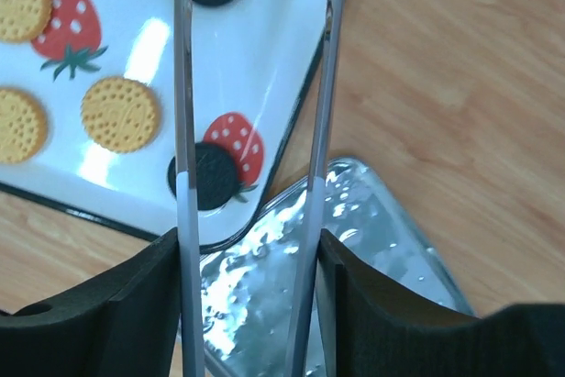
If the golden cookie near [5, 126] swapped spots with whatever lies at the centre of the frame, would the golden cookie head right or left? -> right
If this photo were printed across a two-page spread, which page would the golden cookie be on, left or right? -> left
